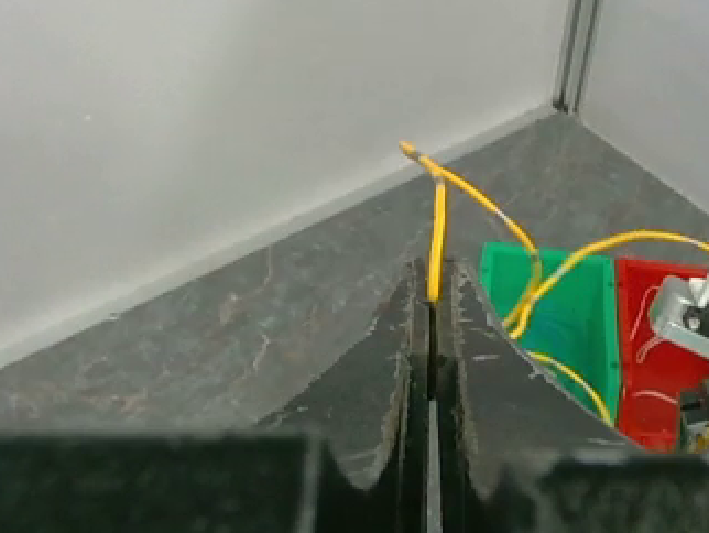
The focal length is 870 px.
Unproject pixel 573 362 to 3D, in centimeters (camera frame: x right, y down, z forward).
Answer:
(20.1, 8.7, 78.6)

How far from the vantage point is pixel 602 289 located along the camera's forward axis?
29.78 inches

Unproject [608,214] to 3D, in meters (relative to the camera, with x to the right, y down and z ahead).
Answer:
(0.281, -0.057, 0.929)

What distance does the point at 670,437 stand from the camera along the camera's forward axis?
71.8 cm

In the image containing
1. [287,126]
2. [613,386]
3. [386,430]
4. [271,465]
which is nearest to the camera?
[271,465]

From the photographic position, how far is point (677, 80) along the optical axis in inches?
37.05

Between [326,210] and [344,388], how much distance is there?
848 millimetres

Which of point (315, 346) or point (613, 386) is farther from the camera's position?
point (315, 346)

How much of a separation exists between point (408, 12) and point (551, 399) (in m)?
0.823

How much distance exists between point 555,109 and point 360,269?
377 millimetres

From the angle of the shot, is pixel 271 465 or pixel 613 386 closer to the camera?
pixel 271 465

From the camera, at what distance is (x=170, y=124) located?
79.1 centimetres

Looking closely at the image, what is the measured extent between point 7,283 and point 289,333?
0.251 m

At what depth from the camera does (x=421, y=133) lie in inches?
39.05

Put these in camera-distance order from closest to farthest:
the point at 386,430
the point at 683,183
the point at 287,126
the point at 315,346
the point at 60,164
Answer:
the point at 386,430
the point at 60,164
the point at 315,346
the point at 287,126
the point at 683,183

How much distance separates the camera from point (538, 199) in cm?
94.9

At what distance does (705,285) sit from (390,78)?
22.75 inches

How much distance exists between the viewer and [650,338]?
31.41 inches

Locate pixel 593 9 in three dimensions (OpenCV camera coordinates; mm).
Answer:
(288, -309, 994)

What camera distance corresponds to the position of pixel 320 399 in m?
0.092

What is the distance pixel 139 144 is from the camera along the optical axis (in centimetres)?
78.7

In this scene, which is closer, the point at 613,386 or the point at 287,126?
the point at 613,386

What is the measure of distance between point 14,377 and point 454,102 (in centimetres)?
53.6
